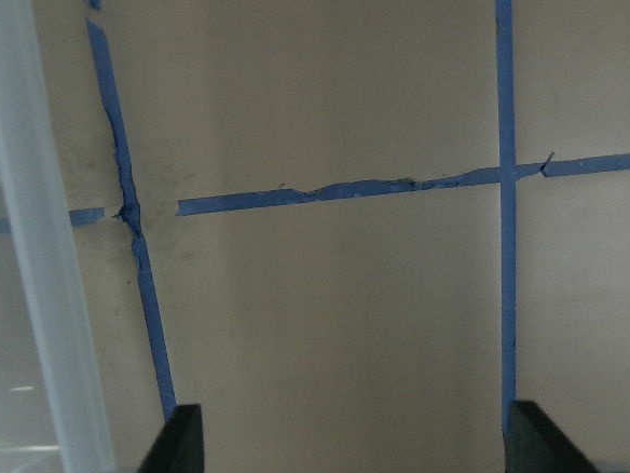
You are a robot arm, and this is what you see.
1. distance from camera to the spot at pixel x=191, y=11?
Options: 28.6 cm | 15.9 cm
28.6 cm
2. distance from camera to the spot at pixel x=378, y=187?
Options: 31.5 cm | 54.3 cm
31.5 cm
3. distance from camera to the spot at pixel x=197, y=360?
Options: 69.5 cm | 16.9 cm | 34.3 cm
34.3 cm
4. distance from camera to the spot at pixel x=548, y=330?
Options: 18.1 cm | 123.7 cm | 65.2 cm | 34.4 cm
34.4 cm
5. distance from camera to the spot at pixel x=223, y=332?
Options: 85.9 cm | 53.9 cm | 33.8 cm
33.8 cm
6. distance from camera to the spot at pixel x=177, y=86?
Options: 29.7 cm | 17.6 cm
29.7 cm
